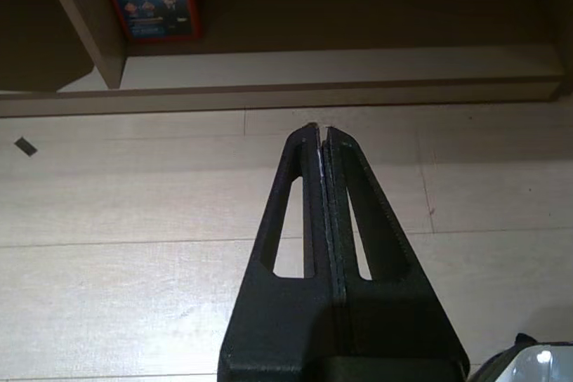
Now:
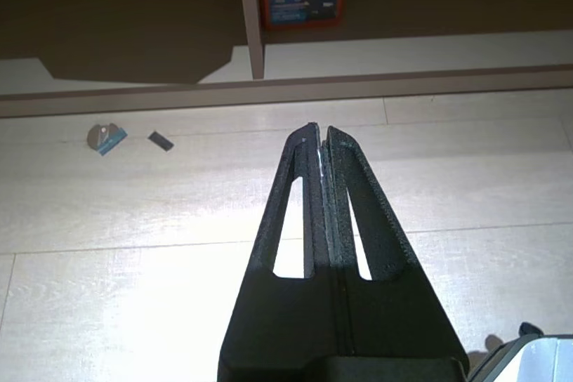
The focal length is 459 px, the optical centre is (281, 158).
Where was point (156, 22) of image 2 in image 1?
[28, 34]
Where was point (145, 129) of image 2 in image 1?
[11, 135]
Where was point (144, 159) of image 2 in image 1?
[7, 164]
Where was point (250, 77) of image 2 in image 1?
[105, 87]
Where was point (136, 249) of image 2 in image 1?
out of view
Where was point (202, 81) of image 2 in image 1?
[62, 90]
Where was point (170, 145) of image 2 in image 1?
[34, 150]
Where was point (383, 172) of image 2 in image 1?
[232, 181]
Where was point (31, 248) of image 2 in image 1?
out of view
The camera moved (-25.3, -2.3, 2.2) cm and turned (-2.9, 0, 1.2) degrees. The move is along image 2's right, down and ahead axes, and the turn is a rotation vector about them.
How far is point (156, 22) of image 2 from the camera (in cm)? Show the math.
Match in image 1: (28, 34)
Lens distortion: small
Corrected for the turn = (28, 34) rotated by (2.9, 0, -1.2) degrees = (21, 14)
Parallax in x = 21 - 156 = -135 px
Pixels from centre = 21 - 281 = -260 px
Depth = (focal length · move right - pixels from centre · move ahead) / parallax = (459 · (-25.3) - (-260) · 2.2) / (-135) = (-11612.7 - (-572)) / (-135) = -11040.7 / (-135) = 81.8 cm
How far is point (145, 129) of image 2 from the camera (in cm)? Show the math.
Match in image 1: (11, 135)
Lens distortion: small
Corrected for the turn = (11, 135) rotated by (2.9, 0, -1.2) degrees = (9, 117)
Parallax in x = 9 - 145 = -136 px
Pixels from centre = 9 - 281 = -272 px
Depth = (focal length · move right - pixels from centre · move ahead) / parallax = (459 · (-25.3) - (-272) · 2.2) / (-136) = (-11612.7 - (-598.4)) / (-136) = -11014.3 / (-136) = 81.0 cm
